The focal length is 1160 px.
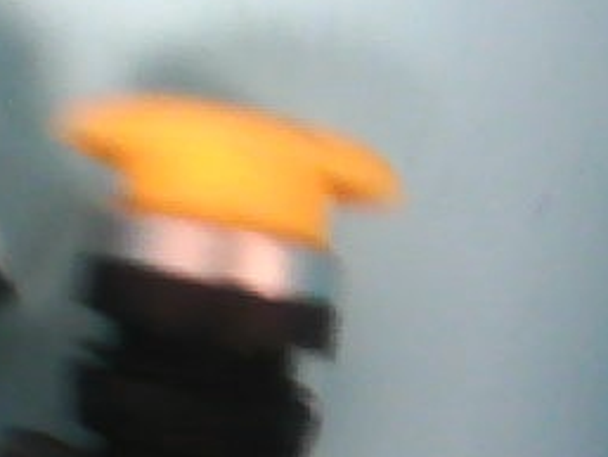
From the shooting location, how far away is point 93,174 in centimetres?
17.2

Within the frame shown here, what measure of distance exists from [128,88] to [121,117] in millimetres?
41

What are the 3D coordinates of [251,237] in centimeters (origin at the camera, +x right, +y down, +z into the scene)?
(-0.6, 0.1, 13.1)

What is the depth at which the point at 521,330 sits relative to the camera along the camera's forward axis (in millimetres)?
177

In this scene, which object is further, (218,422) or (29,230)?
(29,230)

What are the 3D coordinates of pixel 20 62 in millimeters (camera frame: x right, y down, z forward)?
(-42, -25, 172)

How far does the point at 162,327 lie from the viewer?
130 millimetres

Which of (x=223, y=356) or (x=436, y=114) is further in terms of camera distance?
(x=436, y=114)

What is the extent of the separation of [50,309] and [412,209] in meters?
0.055

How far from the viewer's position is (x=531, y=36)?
0.182 metres

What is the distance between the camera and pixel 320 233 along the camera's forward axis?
14.0 cm

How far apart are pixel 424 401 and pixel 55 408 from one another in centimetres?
5.4

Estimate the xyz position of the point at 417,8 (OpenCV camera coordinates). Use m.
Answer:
(0.016, -0.033, 0.181)

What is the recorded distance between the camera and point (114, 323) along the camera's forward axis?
0.135 meters

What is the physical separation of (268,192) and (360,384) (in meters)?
0.051

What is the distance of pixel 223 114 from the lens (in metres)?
0.133

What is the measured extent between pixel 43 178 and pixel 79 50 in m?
0.020

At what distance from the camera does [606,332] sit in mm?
178

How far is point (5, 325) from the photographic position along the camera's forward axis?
166mm

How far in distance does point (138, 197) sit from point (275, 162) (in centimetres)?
1.6

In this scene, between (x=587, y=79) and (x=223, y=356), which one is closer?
(x=223, y=356)
